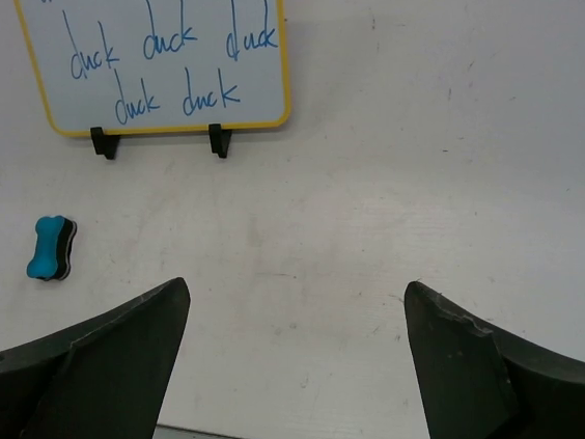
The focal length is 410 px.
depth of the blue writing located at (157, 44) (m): 0.424
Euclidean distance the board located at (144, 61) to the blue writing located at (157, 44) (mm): 24
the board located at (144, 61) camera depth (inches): 17.1
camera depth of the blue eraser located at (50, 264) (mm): 440
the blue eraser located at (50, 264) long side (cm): 7.3
